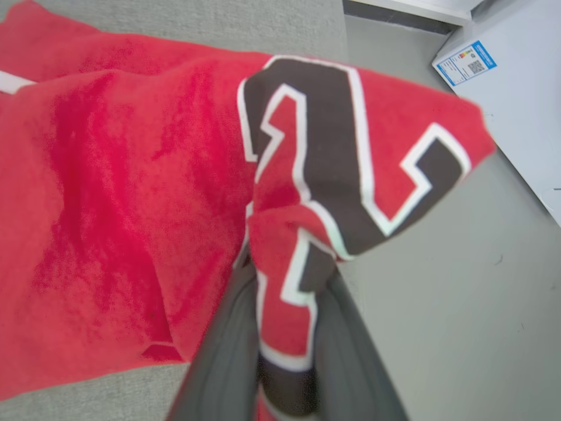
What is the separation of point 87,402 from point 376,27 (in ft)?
2.486

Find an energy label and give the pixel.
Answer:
(466, 63)

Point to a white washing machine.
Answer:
[540, 134]

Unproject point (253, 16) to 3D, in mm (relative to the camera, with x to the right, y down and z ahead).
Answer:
(-17, -126, 182)

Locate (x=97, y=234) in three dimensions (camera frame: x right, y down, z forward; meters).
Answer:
(-0.077, 0.010, 0.119)

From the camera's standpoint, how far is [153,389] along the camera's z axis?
6.01 inches

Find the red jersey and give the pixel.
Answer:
(85,204)

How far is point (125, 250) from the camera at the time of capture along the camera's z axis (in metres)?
0.121

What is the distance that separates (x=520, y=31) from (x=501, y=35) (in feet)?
0.102

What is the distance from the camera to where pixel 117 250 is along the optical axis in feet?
0.396

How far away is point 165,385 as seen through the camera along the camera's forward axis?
0.155m

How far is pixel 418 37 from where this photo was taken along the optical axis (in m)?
0.651

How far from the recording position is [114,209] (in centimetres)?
12.0

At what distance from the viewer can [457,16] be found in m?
0.601

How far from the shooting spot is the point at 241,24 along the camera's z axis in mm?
178
